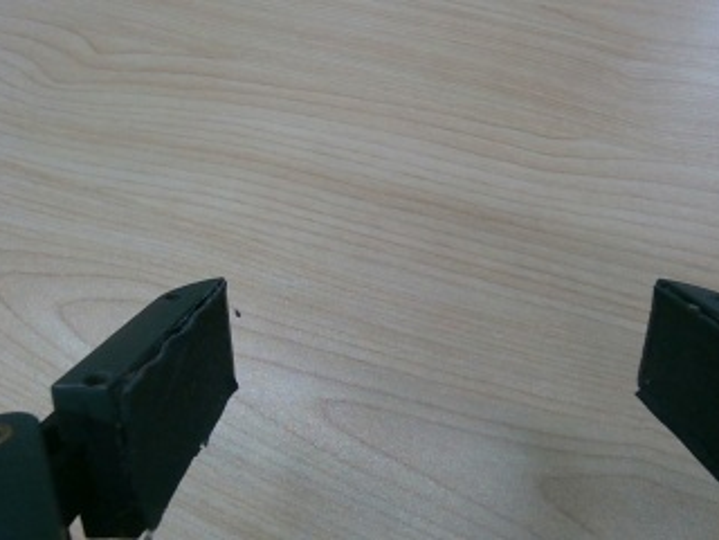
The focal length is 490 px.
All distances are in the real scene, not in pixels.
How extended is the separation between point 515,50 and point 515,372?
0.157 m

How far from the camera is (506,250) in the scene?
15.5 centimetres

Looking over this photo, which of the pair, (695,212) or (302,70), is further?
(302,70)

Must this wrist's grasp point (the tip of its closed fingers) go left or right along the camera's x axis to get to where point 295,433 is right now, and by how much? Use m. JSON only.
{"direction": "left", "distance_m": 0.033}

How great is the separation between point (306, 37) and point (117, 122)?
0.307 feet

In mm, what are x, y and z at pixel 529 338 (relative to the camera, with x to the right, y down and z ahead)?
(49, 20, 137)

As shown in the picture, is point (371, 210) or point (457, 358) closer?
point (457, 358)

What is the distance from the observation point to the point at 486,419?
0.125m

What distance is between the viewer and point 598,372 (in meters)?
0.130

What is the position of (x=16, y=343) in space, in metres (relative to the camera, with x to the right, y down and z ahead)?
(-0.100, 0.021, 0.149)

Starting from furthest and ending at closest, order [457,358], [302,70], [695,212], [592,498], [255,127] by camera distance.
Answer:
[302,70] > [255,127] > [695,212] > [457,358] > [592,498]

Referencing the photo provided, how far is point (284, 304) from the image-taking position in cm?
15.0

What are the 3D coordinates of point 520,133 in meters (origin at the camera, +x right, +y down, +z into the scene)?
(0.063, -0.053, 0.186)

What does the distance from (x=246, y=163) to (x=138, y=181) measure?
0.129 ft

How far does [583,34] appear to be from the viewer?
22.1 cm

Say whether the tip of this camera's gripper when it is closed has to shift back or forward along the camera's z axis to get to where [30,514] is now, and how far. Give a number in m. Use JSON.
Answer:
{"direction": "back", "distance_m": 0.060}

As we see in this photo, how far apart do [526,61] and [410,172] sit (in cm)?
8.7

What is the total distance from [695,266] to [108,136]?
0.219 meters

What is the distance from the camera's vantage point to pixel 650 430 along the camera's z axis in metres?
0.120

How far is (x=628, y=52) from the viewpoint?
212mm

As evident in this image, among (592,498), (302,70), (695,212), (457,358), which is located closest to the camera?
(592,498)

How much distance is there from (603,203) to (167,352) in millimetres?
148

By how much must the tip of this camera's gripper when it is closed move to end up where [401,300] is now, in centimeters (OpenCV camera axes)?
(-0.4, 0.3, 3.6)

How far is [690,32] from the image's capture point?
218 mm

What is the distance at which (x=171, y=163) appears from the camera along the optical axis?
189 mm

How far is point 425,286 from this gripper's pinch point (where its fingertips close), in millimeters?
38

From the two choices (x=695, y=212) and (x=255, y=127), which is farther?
(x=255, y=127)
